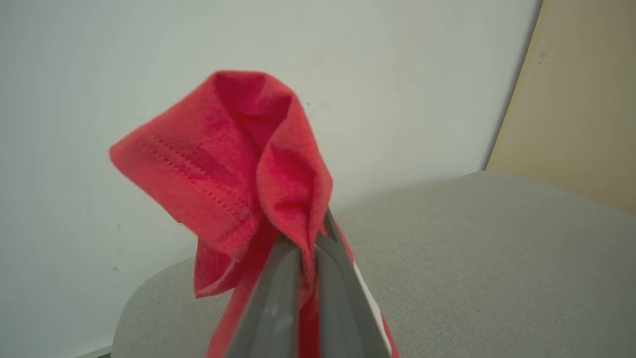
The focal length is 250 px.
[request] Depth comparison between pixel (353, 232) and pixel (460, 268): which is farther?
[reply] Comparing pixel (353, 232) with pixel (460, 268), the object at greater depth is pixel (353, 232).
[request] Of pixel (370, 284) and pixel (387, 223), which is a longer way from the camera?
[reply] As for pixel (370, 284) and pixel (387, 223), the farther away is pixel (387, 223).
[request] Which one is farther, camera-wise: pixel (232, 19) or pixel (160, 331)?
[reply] Between pixel (232, 19) and pixel (160, 331), the greater distance from the camera belongs to pixel (232, 19).
